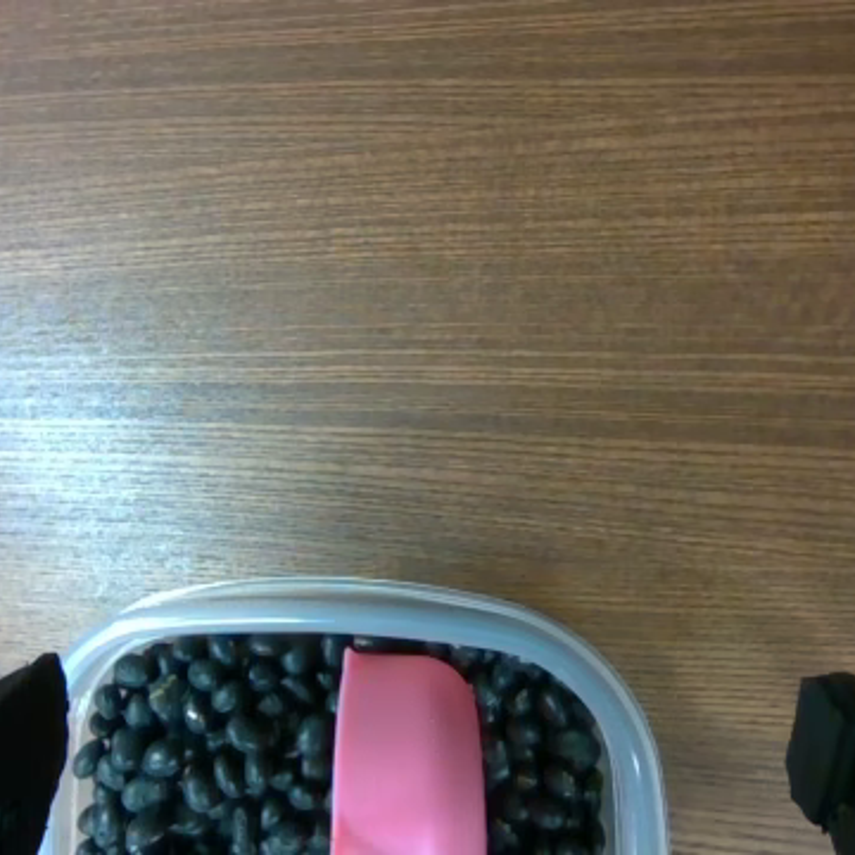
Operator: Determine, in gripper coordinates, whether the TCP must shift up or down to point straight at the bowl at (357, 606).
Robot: down
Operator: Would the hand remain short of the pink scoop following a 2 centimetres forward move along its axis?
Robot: Yes
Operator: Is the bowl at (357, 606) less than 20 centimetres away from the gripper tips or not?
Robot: Yes
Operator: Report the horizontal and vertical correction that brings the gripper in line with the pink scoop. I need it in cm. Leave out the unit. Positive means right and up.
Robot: [-0.7, -8.0]
